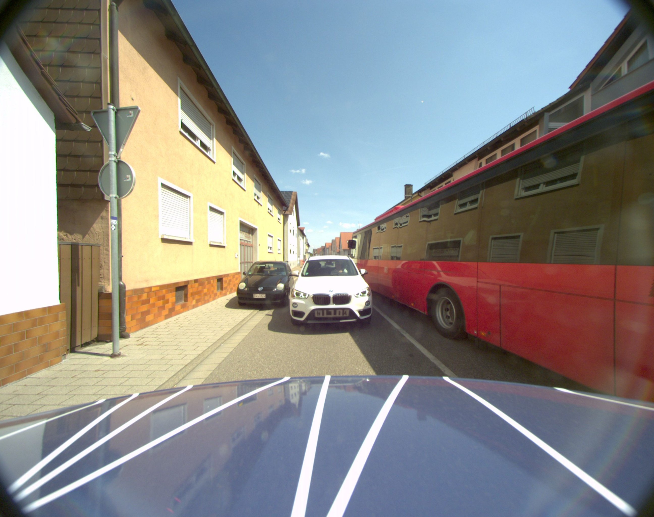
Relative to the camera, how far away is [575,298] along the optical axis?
218cm

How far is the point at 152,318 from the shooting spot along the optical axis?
5067mm

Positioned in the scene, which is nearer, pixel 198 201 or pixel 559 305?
pixel 559 305

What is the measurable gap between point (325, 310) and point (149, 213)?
175 inches

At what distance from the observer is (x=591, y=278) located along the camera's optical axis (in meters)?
2.06

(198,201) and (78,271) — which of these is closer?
(78,271)

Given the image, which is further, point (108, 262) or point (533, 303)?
point (108, 262)

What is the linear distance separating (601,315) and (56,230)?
6.78m

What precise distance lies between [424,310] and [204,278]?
21.7 feet

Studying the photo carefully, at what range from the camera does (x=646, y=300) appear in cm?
173

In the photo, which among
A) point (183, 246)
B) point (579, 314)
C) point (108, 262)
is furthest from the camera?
point (183, 246)

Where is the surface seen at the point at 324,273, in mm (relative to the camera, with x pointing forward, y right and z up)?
(7833, -113, -416)

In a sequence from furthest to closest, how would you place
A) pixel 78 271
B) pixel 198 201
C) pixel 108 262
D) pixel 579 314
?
1. pixel 198 201
2. pixel 108 262
3. pixel 78 271
4. pixel 579 314

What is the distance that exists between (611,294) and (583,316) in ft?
1.00

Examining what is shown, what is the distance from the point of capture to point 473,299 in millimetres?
3488

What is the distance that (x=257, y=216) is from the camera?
552 inches

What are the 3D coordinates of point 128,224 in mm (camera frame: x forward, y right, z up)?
(4539, -3949, 715)

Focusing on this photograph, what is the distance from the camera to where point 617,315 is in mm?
1884

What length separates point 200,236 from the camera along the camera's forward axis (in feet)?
23.8

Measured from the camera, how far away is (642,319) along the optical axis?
1.74m

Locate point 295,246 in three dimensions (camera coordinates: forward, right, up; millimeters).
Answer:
(35005, -5032, 2262)

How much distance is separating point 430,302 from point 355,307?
152 cm

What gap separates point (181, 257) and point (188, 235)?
2.39 ft
